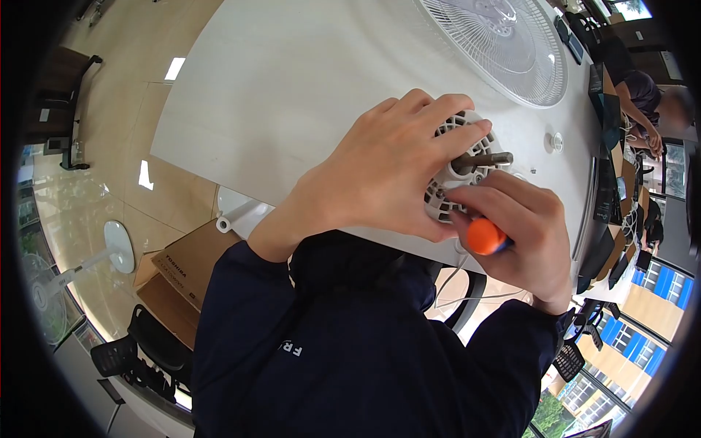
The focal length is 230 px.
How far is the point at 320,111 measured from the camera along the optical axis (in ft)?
0.969

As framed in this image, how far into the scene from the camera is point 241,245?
319 mm

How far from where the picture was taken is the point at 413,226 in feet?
0.592

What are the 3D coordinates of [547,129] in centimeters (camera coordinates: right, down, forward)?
(45.6, -18.2, 38.7)

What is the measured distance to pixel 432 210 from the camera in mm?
200

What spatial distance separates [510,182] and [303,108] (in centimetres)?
27.2

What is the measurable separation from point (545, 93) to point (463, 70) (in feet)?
0.720

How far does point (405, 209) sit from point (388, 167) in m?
0.036

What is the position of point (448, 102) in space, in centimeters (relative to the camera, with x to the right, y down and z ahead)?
(7.3, -8.4, 16.4)

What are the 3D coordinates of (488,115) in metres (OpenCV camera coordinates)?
(0.236, -0.164, 0.347)

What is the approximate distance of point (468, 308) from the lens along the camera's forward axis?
54.2 cm

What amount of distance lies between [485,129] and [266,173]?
0.283 meters

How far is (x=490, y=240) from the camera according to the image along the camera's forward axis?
13.5 cm

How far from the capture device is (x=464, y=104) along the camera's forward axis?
171mm

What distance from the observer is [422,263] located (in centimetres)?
55.5

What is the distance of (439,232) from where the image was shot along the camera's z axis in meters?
0.191
